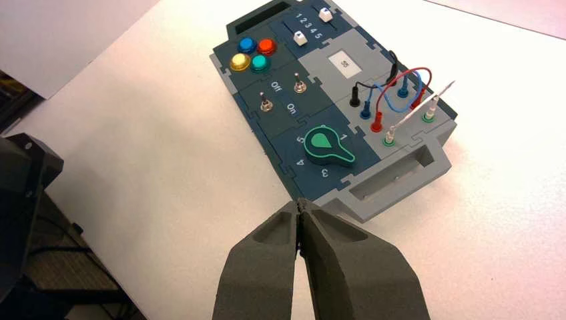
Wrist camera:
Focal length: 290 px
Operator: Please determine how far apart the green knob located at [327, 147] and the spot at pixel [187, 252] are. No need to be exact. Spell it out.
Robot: two hundred fifty-six millimetres
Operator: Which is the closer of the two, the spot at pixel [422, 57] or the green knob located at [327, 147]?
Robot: the green knob located at [327, 147]
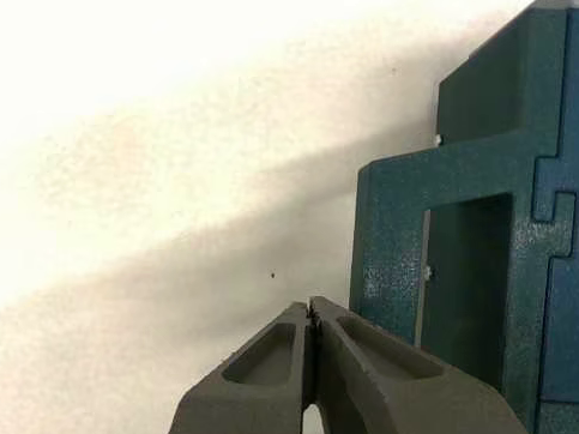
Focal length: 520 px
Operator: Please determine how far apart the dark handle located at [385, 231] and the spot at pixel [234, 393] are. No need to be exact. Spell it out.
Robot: sixty-three millimetres
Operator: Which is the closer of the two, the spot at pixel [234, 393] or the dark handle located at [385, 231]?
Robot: the spot at pixel [234, 393]
